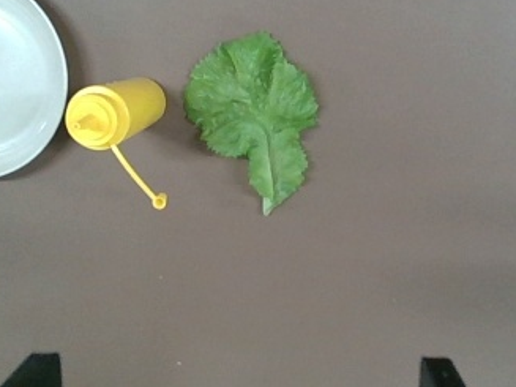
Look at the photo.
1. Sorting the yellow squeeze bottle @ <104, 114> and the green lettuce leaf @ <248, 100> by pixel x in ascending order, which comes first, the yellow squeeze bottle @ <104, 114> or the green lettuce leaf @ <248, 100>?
the yellow squeeze bottle
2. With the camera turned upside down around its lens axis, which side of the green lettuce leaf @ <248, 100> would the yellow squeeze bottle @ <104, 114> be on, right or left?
right
